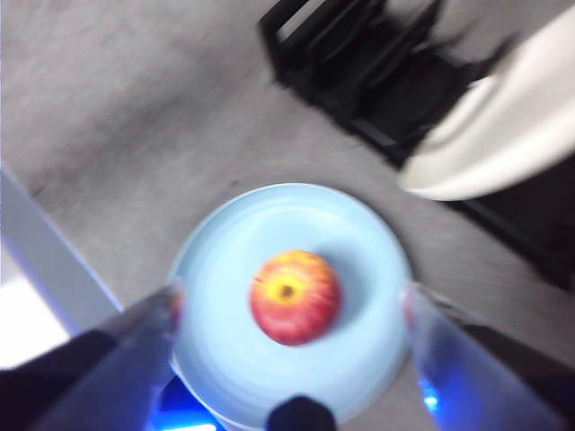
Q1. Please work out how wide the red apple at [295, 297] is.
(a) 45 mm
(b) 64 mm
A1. b

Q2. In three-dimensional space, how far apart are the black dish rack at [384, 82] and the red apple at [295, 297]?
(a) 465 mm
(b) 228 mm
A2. b

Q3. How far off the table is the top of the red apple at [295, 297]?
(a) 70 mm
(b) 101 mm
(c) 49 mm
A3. a

